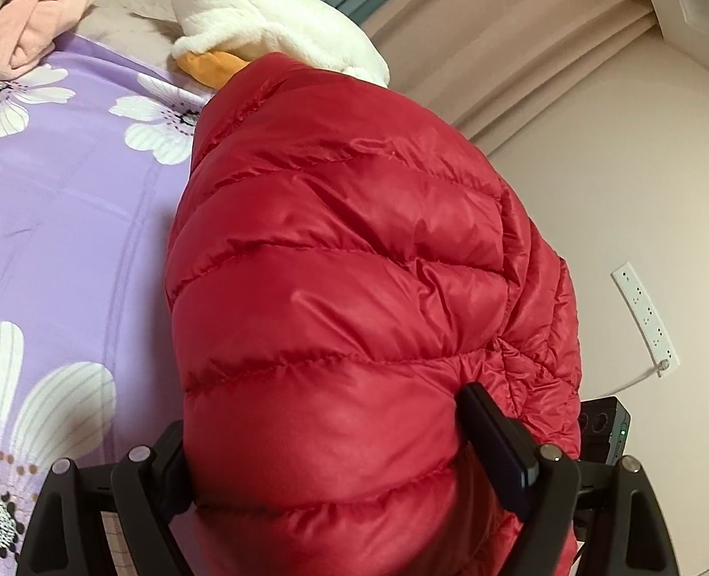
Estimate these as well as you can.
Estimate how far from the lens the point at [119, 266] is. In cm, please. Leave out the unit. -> 20.7
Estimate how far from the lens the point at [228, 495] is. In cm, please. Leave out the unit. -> 6.6
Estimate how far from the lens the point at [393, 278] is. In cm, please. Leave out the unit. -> 9.2
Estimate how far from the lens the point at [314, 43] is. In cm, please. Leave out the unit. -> 39.0
